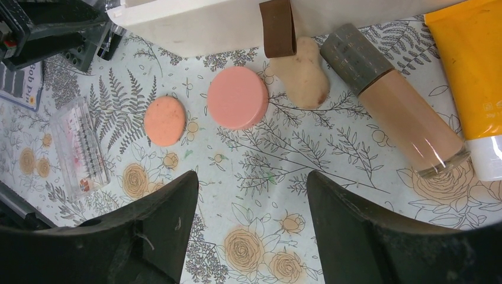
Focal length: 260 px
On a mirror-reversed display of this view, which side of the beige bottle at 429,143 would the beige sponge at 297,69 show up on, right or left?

right

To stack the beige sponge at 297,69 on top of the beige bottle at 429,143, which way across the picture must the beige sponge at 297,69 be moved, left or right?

right

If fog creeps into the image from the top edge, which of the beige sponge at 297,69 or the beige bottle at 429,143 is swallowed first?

the beige sponge

